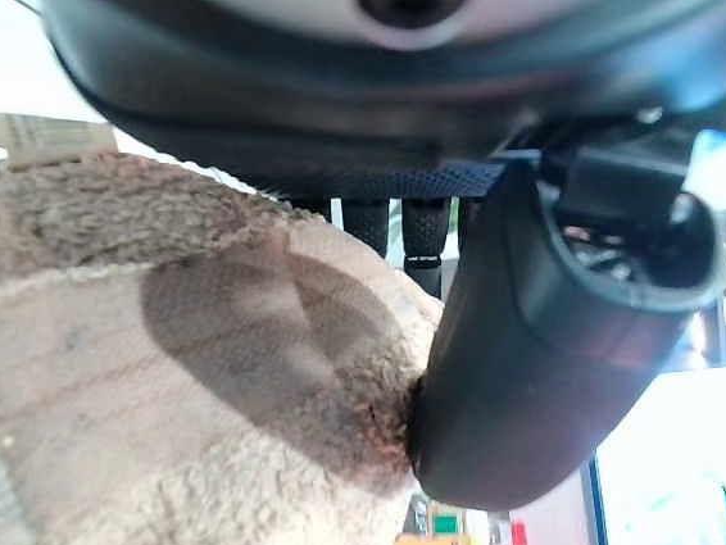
lens-to-pixel (348, 471) distance: 3.0 inches
dist pixel (341, 282) to pixel (298, 376): 0.9 inches
Euclidean pixel (473, 41)–pixel (348, 471): 2.9 inches
pixel (341, 282) z-depth: 3.3 inches
pixel (480, 416) depth from viewpoint: 2.5 inches
closest between pixel (200, 366) and pixel (473, 41): Pixel (473, 41)
camera range to pixel (298, 376): 3.1 inches
pixel (480, 416)–pixel (200, 366) distance: 2.2 inches
